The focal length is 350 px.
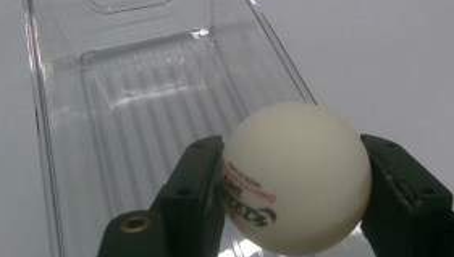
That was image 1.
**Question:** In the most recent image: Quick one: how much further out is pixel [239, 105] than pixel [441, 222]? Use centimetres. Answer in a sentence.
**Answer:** The front-to-back separation from pixel [441, 222] back to pixel [239, 105] is 16.9 centimeters.

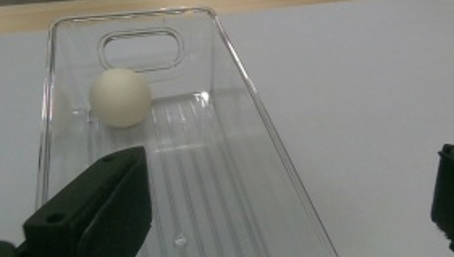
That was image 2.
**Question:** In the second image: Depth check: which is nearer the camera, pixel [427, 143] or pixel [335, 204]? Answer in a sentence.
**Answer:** When pixel [427, 143] and pixel [335, 204] are compared by distance to the camera, the closer is pixel [335, 204].

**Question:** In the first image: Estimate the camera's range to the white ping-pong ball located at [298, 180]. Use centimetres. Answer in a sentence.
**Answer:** The distance from the camera to the white ping-pong ball located at [298, 180] is 6.8 centimeters.

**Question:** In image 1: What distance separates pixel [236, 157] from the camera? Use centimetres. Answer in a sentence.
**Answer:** The range from the camera to pixel [236, 157] is 7.5 centimeters.

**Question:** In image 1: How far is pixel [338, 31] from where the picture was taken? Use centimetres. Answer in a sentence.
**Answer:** Along the camera's viewing axis, pixel [338, 31] is 26.8 centimeters out.

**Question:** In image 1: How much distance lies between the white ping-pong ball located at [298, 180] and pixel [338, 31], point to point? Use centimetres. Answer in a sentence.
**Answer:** The real-world distance between the white ping-pong ball located at [298, 180] and pixel [338, 31] is approximately 22.9 centimeters.

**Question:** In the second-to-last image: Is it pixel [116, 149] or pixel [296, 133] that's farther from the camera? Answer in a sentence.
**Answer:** Of pixel [116, 149] and pixel [296, 133], the one sitting further away is pixel [116, 149].

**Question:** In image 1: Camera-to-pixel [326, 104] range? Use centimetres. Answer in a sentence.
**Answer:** The depth at pixel [326, 104] is 23.0 centimeters.

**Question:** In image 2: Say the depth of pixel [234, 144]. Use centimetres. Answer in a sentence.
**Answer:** From where the picture was taken, pixel [234, 144] is about 25.6 centimeters away.

